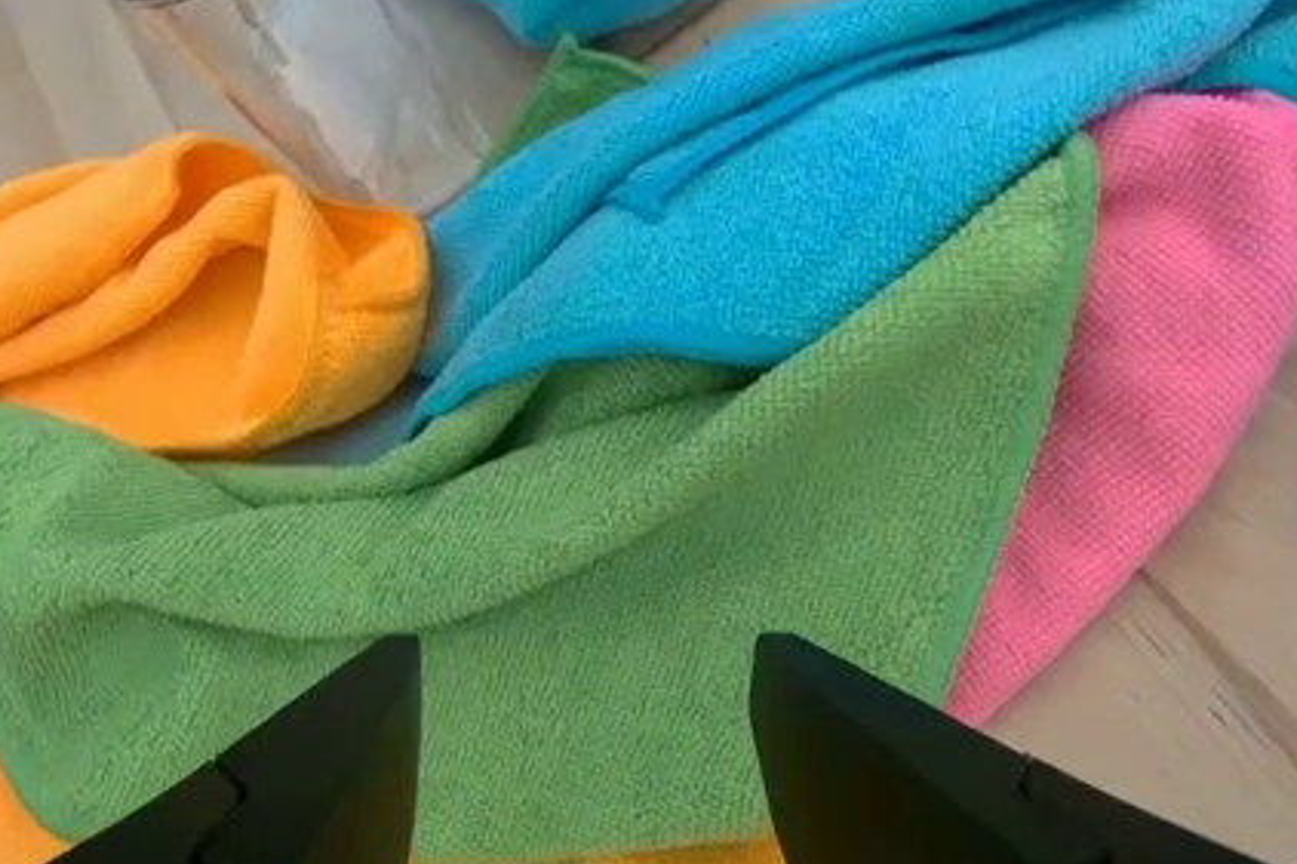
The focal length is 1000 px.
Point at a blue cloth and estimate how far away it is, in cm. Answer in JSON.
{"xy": [717, 213], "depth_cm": 21.2}
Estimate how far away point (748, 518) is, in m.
0.207
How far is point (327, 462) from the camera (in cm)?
28.0
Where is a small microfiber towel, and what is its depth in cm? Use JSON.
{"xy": [152, 296], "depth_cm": 31.7}
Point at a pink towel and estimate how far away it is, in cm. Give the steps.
Pixel: (1243, 186)
Opposite edges: (977, 623), (1270, 96)
Apparent size = √((1270 - 977)² + (623 - 96)²) = 603 px
True size ≈ 11.9 cm
Depth = focal length × true size / apparent size = 1000 × 11.9 / 603 = 19.7 cm
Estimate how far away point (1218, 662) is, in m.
0.194
